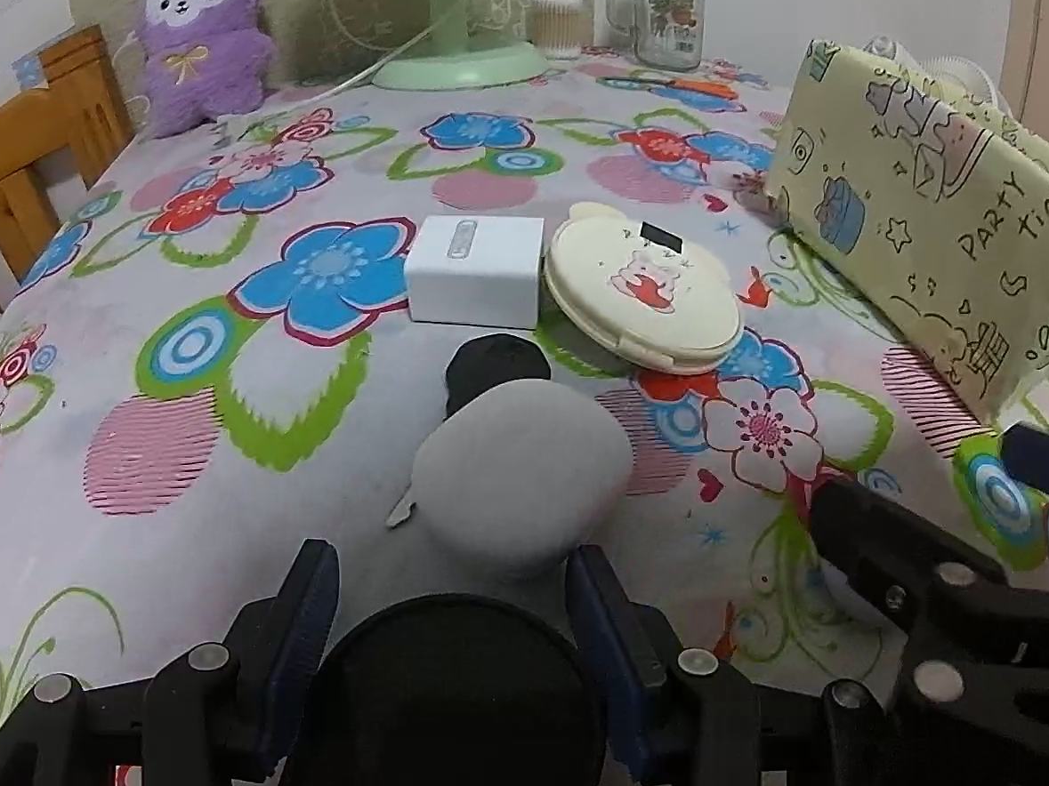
If the robot kept only the left half of the image, would the purple plush toy still be visible?
yes
Would a robot be mistaken if it reported that the purple plush toy appears left of the black key fob in the camera image?
no
Which has less clearance from the photo's top edge, the purple plush toy or the black key fob?
the purple plush toy
